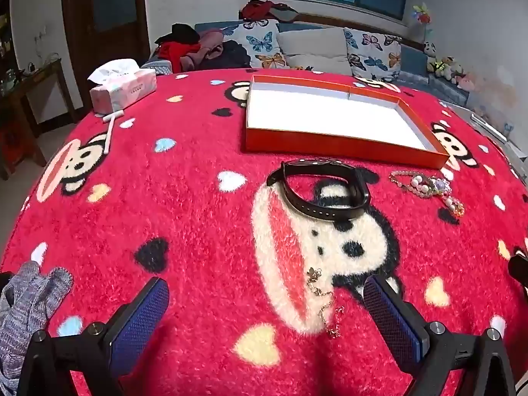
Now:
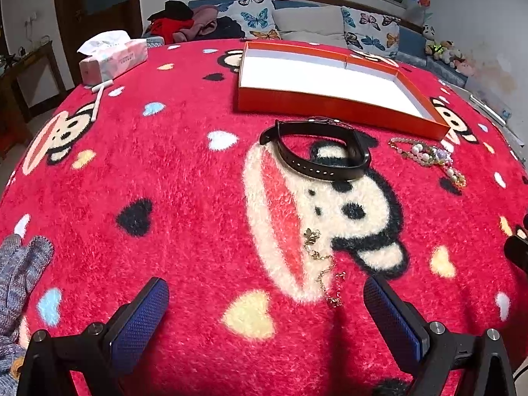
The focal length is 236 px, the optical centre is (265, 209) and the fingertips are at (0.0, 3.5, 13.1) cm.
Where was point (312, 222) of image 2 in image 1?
[315, 261]
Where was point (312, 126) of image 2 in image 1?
[316, 167]
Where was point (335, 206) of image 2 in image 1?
[336, 245]
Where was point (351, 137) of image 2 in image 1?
[353, 177]
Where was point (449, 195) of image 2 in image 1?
[446, 226]
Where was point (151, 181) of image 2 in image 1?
[165, 220]
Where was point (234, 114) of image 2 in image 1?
[242, 154]
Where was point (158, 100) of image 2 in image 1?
[168, 136]
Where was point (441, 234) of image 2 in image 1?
[437, 265]
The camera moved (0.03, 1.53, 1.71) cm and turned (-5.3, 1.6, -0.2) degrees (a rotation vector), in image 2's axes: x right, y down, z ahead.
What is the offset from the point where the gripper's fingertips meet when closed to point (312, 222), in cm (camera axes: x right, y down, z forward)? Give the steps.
Same point in image 1: (315, 261)
Lens distortion: too large to triangulate
Depth ≈ 16.8 cm
Right of the camera = (x - centre x) * depth / focal length = (312 - 265) * 16.8 / 236 = 3.3 cm
Down from the camera = (y - centre y) * depth / focal length = (222 - 209) * 16.8 / 236 = 0.9 cm
From the fingertips = (right, down, depth) - fingertips = (3.3, 0.9, 16.8) - (0.0, 3.5, 13.1) = (3.3, -2.6, 3.7) cm
Between the fingers? no
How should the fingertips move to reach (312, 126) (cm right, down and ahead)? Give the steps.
Same point in image 1: (316, 167)
Lens distortion: too large to triangulate
Depth ≈ 21.6 cm
Right of the camera ≈ 4.6 cm
Down from the camera ≈ -8.0 cm
From the fingertips = (right, down, depth) - fingertips = (4.6, -8.0, 21.6) - (0.0, 3.5, 13.1) = (4.6, -11.5, 8.5) cm
Between the fingers? no
